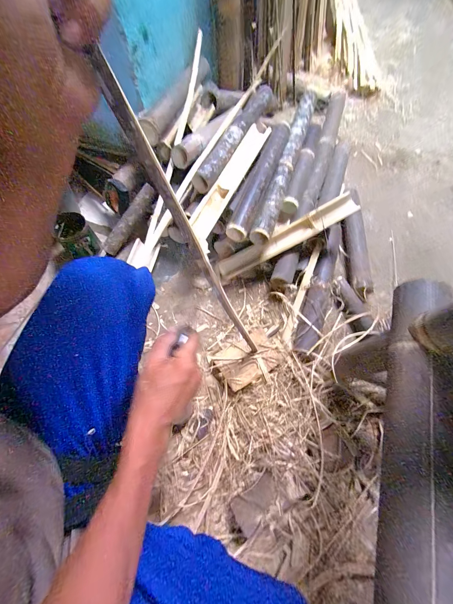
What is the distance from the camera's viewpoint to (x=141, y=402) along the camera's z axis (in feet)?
0.995

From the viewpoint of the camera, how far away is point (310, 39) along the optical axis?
4.083 ft

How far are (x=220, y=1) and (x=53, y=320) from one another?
44.07 inches

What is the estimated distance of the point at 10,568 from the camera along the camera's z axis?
20.9 centimetres

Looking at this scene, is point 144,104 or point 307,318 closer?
point 307,318

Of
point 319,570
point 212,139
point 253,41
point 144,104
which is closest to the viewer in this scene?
point 319,570

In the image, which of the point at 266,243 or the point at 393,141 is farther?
the point at 393,141

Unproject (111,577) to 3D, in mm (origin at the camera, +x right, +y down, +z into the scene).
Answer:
(-117, 280, 247)

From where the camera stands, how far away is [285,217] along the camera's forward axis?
79.7 centimetres

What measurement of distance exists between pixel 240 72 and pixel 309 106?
1.392 ft

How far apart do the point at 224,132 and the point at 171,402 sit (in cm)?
79.0

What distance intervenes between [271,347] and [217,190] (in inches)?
18.80

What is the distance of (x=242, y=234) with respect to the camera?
65.8 centimetres

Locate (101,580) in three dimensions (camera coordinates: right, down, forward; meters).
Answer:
(-0.126, 0.279, 0.243)

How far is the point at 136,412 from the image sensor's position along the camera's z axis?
30.0cm

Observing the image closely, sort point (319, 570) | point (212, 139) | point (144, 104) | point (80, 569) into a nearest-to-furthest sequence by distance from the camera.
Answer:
1. point (80, 569)
2. point (319, 570)
3. point (212, 139)
4. point (144, 104)

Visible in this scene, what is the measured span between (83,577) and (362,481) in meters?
0.579

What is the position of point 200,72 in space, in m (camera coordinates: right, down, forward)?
(-0.084, -0.738, 0.781)

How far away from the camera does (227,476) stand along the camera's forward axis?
57.4 centimetres

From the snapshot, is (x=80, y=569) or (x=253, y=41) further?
(x=253, y=41)

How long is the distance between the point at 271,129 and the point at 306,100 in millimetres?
284

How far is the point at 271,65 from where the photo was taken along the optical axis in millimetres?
1110

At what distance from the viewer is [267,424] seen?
0.602 meters
